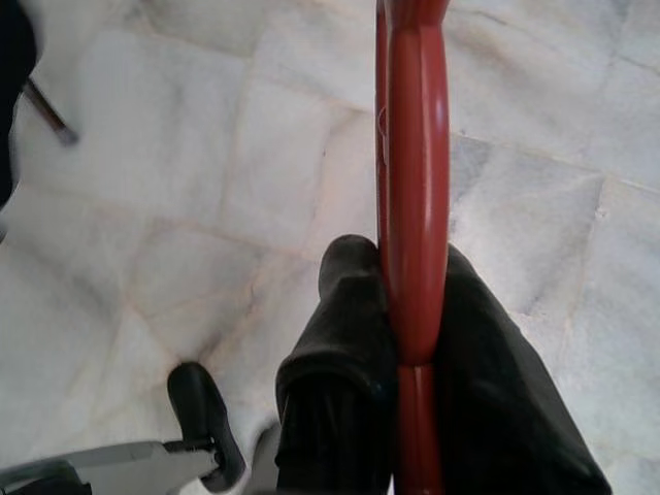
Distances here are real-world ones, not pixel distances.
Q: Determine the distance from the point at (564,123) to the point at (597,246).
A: 210 mm
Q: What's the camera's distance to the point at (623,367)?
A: 638 mm
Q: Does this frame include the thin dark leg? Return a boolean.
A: true
